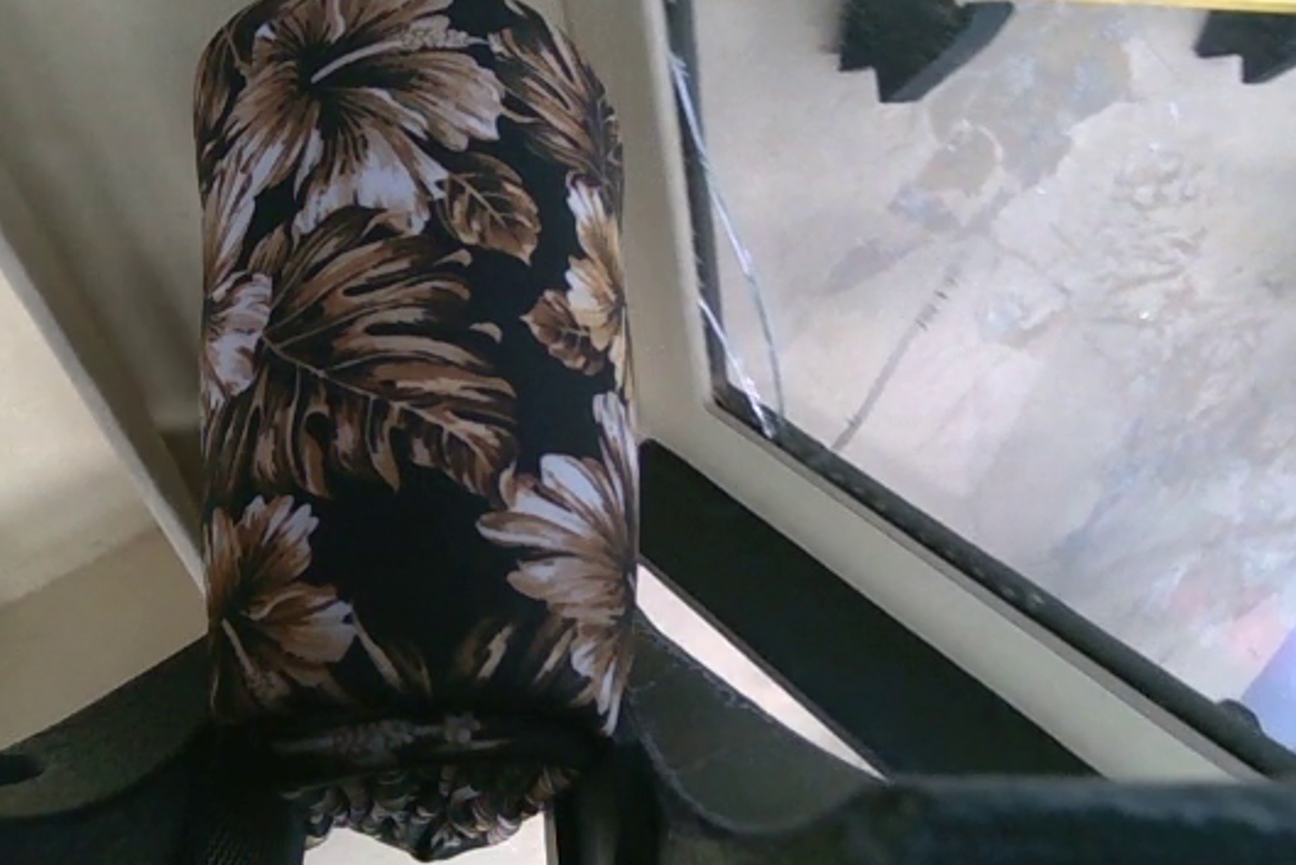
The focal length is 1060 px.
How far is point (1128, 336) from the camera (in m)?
0.390
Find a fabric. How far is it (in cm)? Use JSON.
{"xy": [410, 150], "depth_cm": 9.2}
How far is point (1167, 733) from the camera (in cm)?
13.8
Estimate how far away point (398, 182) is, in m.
0.091
